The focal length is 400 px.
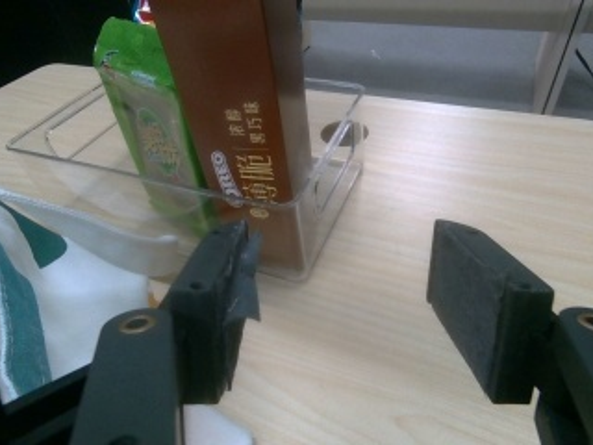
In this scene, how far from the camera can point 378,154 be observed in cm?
38.9

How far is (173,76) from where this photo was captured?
201 mm

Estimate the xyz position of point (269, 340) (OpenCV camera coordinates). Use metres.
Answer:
(-0.017, 0.076, 0.261)

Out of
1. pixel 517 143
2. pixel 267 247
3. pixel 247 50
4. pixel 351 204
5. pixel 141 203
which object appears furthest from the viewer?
pixel 517 143

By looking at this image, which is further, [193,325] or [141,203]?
[141,203]

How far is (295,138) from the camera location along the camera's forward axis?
23.1cm

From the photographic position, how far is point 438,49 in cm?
204.3

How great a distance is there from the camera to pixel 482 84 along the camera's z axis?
5.749ft

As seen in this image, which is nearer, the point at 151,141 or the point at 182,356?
the point at 182,356

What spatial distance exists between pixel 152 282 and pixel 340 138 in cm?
17.6

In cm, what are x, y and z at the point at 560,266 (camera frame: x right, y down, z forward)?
(18.5, 3.1, 27.7)

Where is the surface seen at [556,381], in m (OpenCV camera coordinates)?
(0.043, 0.026, 0.066)

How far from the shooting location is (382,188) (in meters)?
0.35

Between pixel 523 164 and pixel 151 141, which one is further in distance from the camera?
pixel 523 164

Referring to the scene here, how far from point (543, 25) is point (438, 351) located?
1464mm

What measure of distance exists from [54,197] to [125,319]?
366 mm

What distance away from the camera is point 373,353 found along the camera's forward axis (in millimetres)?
246

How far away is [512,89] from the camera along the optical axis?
1695mm

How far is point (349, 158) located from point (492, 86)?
1701mm

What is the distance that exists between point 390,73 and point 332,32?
616 mm

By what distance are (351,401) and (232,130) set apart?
0.16 m

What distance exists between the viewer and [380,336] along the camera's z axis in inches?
9.98

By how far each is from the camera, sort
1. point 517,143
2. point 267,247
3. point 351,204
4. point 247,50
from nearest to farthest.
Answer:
1. point 247,50
2. point 267,247
3. point 351,204
4. point 517,143
